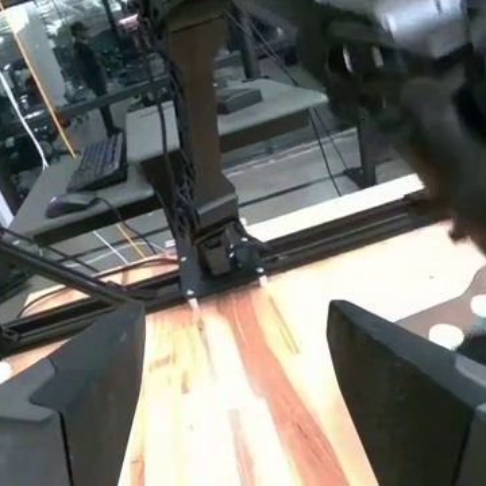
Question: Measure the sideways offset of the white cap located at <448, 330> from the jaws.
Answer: Roughly 20.5cm to the right for the white cap located at <448, 330>.

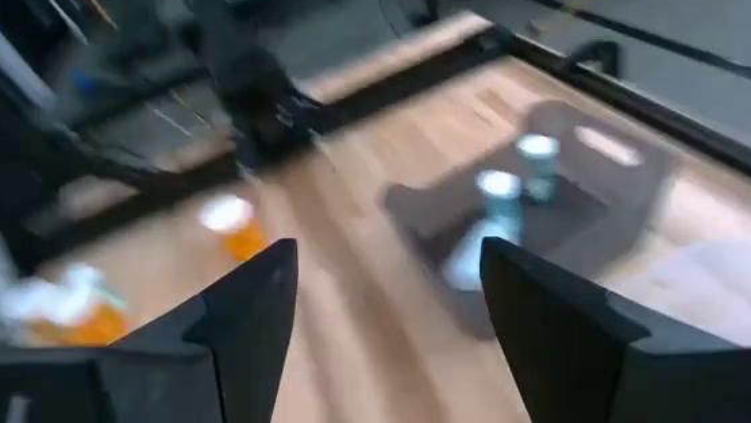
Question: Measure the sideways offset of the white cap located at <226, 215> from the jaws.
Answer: Roughly 14.2cm to the left for the white cap located at <226, 215>.

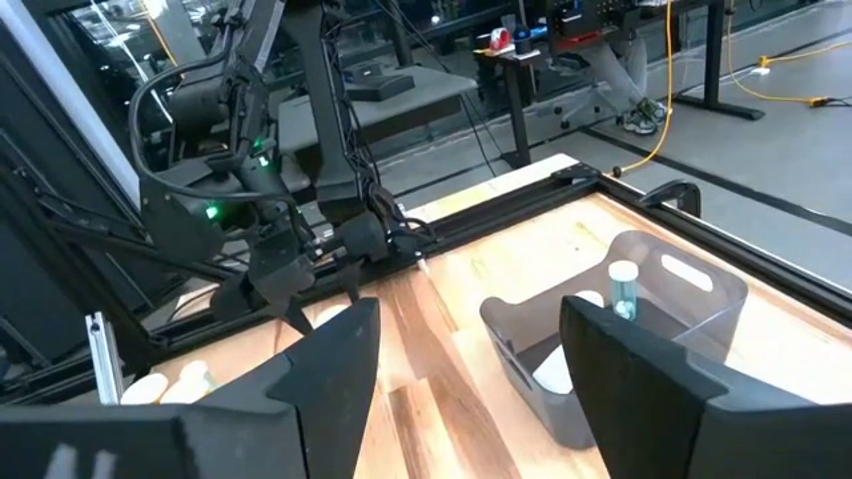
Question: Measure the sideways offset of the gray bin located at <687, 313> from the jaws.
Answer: Roughly 22.8cm to the right for the gray bin located at <687, 313>.

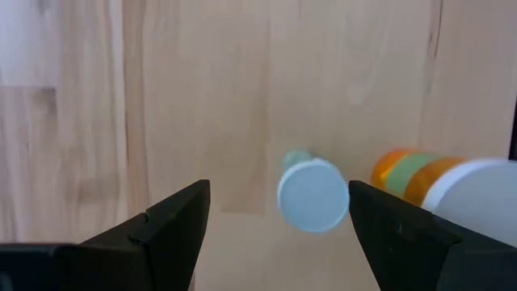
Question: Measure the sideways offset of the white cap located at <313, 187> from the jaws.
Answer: Roughly 1.0cm to the right for the white cap located at <313, 187>.

